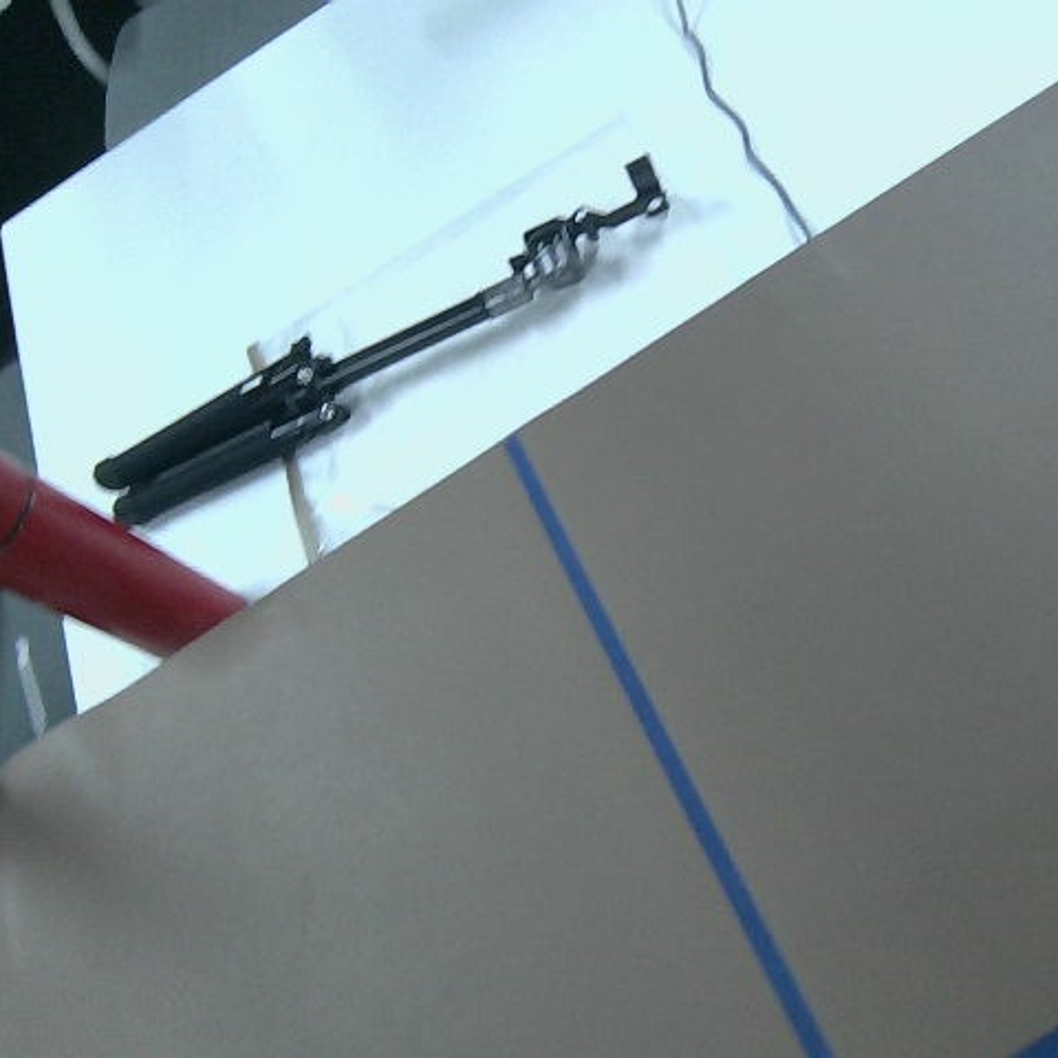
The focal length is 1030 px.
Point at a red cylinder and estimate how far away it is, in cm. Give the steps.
Location: (73, 574)
Edges: (50, 610), (106, 518)
Span in pixels = √((106 - 50)² + (610 - 518)²) = 108 px
Real span ≈ 6.3 cm
Depth = focal length × real span / span in pixels = 1030 × 6.3 / 108 = 60.1 cm
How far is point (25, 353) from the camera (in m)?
0.952
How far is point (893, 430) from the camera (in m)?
0.536
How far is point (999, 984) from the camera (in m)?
0.417
